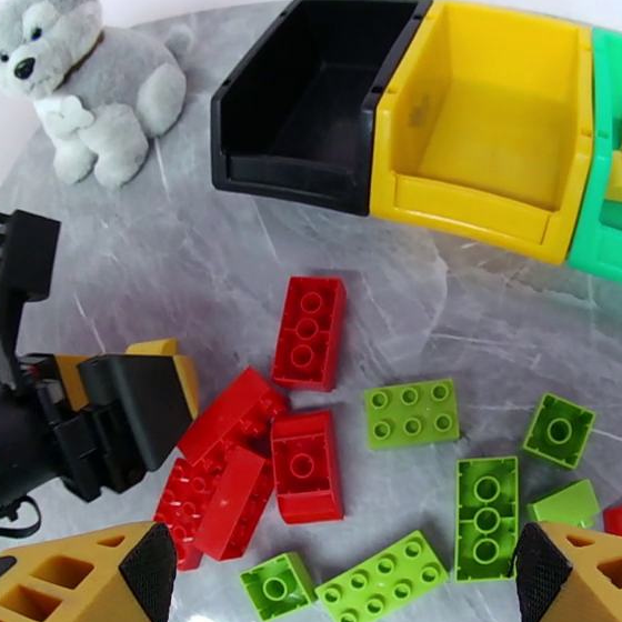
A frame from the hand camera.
Which direction on screen, down or up, brings the red studded plastic brick at x=306, y=362 to the same-sized yellow plastic bin at x=484, y=120?
Answer:
up
right or left: the black plastic bin at x=293, y=111 position relative to gripper in the photo?
Answer:
left
Judging by the photo, is the same-sized yellow plastic bin at x=484, y=120 more to the left or more to the right than the black plastic bin at x=293, y=111?
Answer:
right
one word, left or right: which side of the same-sized yellow plastic bin at x=484, y=120 is the red studded plastic brick at x=306, y=362 on in the picture?
Answer:
left
With a forward move of 60 cm, do the fingertips end up beyond where they'd be level with the same-sized yellow plastic bin at x=484, y=120? Write 1 for yes and 0 for no.
Answer:
1
